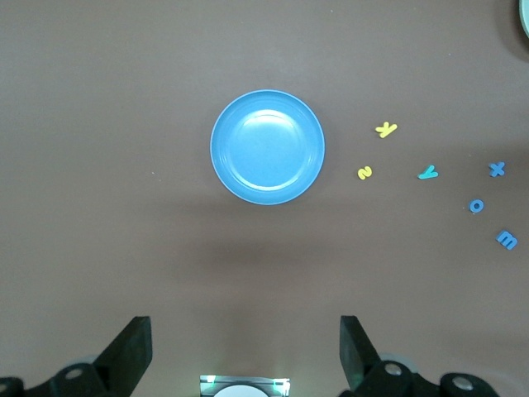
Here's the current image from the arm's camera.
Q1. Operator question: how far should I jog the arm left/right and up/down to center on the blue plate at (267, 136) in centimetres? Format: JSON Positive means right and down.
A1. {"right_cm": 1.0, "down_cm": -14.3}

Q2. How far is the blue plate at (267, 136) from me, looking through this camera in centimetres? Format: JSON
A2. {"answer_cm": 56.6}

